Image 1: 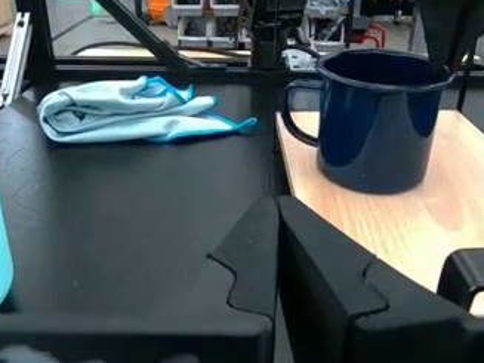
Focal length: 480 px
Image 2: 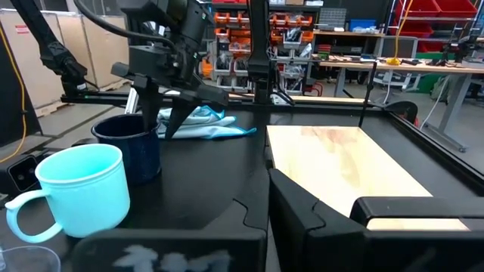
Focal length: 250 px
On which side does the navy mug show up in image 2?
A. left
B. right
A. left
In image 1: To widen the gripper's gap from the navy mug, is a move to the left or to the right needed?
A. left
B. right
A. left
